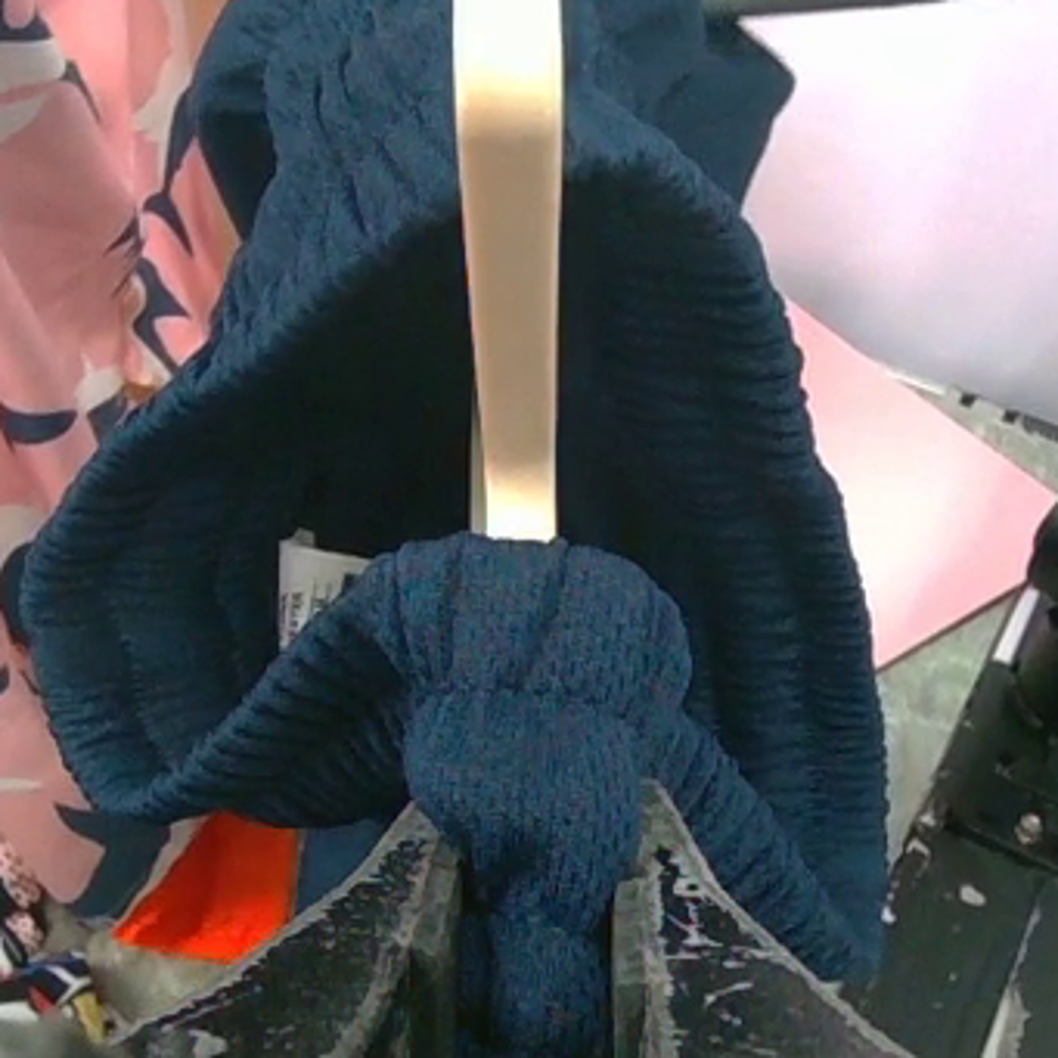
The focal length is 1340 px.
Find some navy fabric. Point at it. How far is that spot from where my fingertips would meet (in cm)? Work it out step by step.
Where the fingertips would meet: at (562, 796), depth ≈ 14.9 cm
Navy fabric: at (516, 677), depth ≈ 12.2 cm
Ahead = object depth - fingertip depth = 12.2 - 14.9 = -2.7 cm
Right of the fingertips ≈ -0.3 cm
Down from the fingertips ≈ -1.4 cm
Total distance = √(ahead² + right² + down²) = √((-2.7)² + (-0.3)² + (-1.4)²) = 3.1 cm
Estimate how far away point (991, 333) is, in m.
0.87
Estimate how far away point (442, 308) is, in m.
0.16
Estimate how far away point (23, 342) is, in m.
0.35
